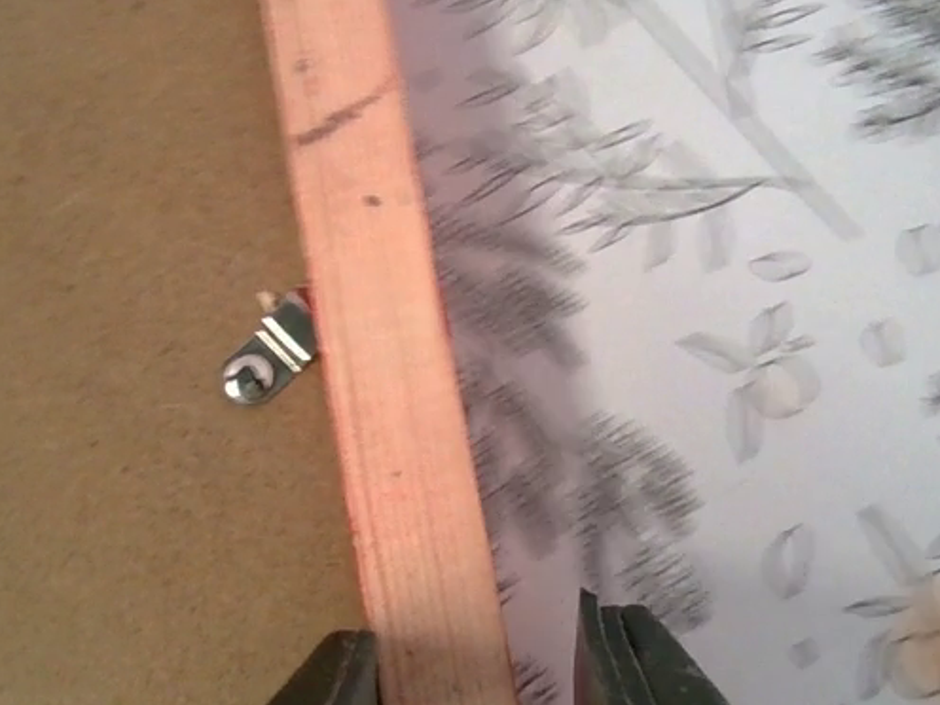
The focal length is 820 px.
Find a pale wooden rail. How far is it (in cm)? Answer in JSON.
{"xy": [423, 554], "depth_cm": 9.2}
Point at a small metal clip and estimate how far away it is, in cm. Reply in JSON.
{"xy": [273, 359], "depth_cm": 10.9}
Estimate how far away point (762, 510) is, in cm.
11.2
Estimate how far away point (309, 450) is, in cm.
10.9
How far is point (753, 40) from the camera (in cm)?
12.4
